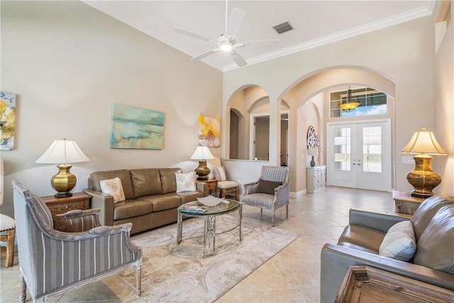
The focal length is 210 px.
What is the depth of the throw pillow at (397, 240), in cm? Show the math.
Endpoints: (405, 220), (405, 261)
Real size ~ 26.7 cm
Size in pixels = 261 - 220 = 41 px
Distance from the camera = focal length * real size / size in pixels = 210 * 26.7 / 41 = 136.8 cm
